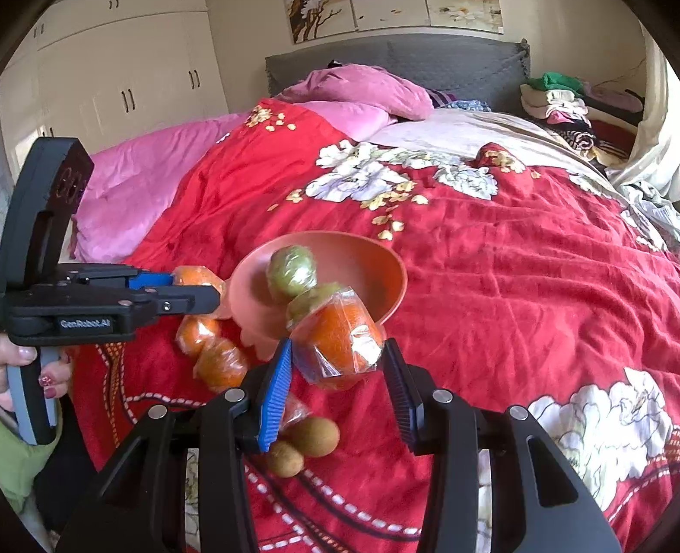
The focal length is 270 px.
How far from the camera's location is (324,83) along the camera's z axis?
0.745 meters

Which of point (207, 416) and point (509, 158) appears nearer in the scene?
point (207, 416)

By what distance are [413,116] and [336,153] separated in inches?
24.86

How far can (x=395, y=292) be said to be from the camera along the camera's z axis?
20.1 centimetres

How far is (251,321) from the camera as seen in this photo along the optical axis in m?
0.205

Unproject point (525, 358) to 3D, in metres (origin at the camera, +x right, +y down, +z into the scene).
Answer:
(0.122, 0.054, 0.137)

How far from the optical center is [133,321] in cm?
9.5

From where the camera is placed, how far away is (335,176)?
1.426 feet

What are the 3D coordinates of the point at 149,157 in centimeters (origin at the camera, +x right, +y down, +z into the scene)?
(-38.6, -24.3, 39.6)

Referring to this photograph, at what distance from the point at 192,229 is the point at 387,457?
1.306ft

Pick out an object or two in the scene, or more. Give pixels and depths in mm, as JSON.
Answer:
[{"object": "bedspread", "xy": [384, 455], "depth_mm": 124}]

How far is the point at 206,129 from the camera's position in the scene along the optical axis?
448mm

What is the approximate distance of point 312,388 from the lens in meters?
0.166

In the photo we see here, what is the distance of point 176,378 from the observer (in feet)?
0.597

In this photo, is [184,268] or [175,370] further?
[175,370]

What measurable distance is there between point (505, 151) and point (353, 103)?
19.86 inches

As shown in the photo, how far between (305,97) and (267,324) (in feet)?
2.970

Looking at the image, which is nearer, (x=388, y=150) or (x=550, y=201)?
(x=550, y=201)
